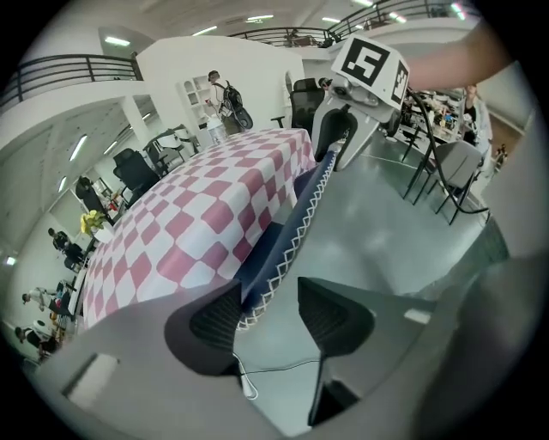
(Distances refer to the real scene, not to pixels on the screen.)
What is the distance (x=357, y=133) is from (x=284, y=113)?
367.5 centimetres

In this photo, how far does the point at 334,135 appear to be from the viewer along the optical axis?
0.194 metres

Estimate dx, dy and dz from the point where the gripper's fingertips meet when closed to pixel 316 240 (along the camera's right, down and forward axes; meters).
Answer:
(0.355, 0.126, 0.888)

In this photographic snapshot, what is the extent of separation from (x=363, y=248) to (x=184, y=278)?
107.9 centimetres

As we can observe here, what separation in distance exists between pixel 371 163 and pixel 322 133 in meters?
2.053

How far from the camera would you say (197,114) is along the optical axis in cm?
217.4

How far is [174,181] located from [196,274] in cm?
42.2

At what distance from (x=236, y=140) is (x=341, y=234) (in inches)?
40.02

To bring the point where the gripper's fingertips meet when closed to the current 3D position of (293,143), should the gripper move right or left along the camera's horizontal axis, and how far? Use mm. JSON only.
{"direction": "right", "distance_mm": 88}

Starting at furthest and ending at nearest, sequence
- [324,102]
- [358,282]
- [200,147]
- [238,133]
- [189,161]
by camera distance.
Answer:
[200,147], [238,133], [358,282], [189,161], [324,102]

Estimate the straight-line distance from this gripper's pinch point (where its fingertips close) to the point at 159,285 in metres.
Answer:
0.247

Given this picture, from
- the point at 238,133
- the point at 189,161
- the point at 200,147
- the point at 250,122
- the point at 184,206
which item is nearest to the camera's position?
the point at 184,206

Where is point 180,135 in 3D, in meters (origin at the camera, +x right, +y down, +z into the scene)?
(-2.177, -1.993, 2.424)

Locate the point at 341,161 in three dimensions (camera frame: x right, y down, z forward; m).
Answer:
(0.110, -0.088, 0.177)

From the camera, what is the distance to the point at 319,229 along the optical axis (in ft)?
3.474

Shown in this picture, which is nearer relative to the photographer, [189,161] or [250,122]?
[189,161]

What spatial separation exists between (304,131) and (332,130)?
18.59 inches

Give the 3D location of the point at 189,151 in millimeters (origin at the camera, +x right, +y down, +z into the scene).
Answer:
(-2076, -1684, 2754)

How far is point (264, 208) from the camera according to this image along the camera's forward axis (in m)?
0.450

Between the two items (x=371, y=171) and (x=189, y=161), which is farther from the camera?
(x=371, y=171)

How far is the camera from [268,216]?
19.72 inches

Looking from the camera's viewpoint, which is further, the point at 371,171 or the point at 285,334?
the point at 371,171

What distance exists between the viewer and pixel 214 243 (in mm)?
289

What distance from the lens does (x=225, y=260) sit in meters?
0.343

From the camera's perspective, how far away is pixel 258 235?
474 millimetres

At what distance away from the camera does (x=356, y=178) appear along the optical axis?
1.392m

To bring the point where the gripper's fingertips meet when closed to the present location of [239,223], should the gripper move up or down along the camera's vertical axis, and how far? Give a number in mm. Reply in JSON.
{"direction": "up", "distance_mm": 39}
